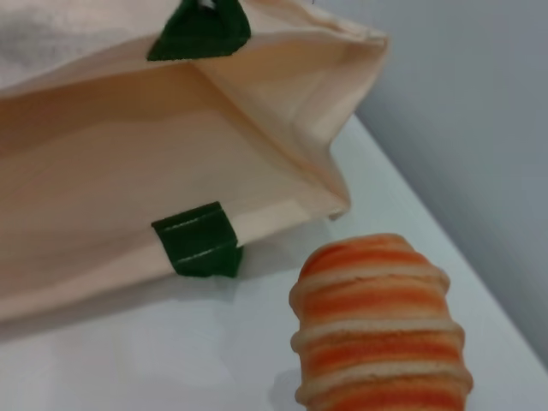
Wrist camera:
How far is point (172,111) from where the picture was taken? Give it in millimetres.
around 334 millimetres
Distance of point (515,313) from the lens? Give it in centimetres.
around 36.6 centimetres
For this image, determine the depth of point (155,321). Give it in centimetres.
around 25.3 centimetres
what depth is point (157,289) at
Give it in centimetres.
around 26.4 centimetres
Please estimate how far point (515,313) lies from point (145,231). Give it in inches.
around 10.2 inches
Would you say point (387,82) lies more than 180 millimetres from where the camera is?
yep
